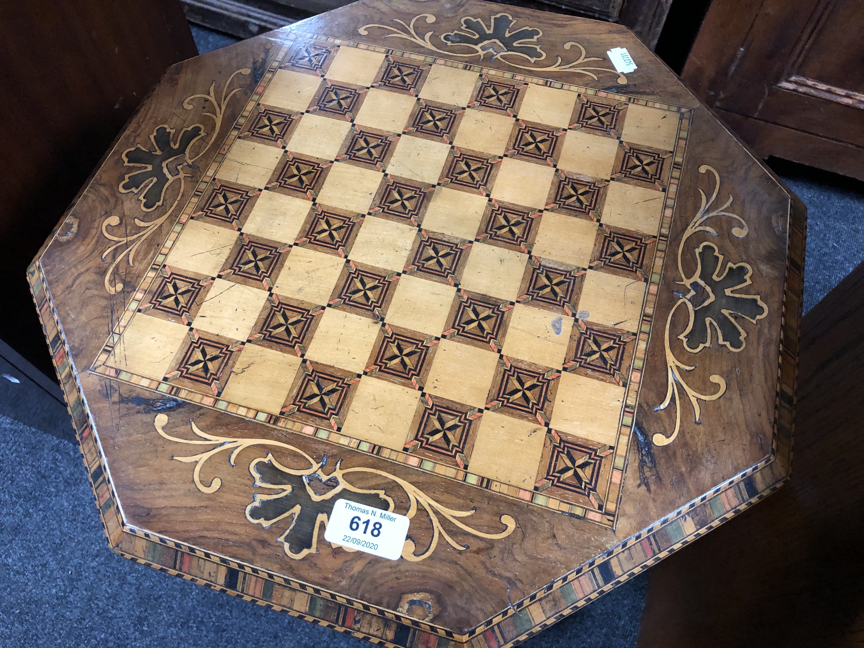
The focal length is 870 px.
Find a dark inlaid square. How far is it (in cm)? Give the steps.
Location: (443, 431)
Edge pixels: (411, 424), (474, 437)
Size in the image = √((474 − 411)² + (437 − 424)²) = 64 px
Physical size ≈ 4.1 cm
Depth = focal length × physical size ÷ size in the image = 870 × 4.1 ÷ 64 = 55.7 cm
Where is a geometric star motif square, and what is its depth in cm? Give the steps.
Location: (573, 465)
Edge pixels: (544, 446), (600, 484)
Size in the image = √((600 − 544)² + (484 − 446)²) = 68 px
Physical size ≈ 4.2 cm
Depth = focal length × physical size ÷ size in the image = 870 × 4.2 ÷ 68 = 53.7 cm
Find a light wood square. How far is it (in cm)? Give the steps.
Location: (262, 378)
Edge pixels: (224, 399), (297, 357)
Size in the image = √((297 − 224)² + (399 − 357)²) = 84 px
Physical size ≈ 5.5 cm
Depth = focal length × physical size ÷ size in the image = 870 × 5.5 ÷ 84 = 57.0 cm
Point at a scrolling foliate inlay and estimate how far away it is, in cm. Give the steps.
Location: (319, 494)
Edge pixels: (156, 429), (506, 535)
Size in the image = √((506 − 156)² + (535 − 429)²) = 366 px
Physical size ≈ 22.4 cm
Depth = focal length × physical size ÷ size in the image = 870 × 22.4 ÷ 366 = 53.2 cm
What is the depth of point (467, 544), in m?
0.519
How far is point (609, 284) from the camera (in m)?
0.602
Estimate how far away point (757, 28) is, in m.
0.837
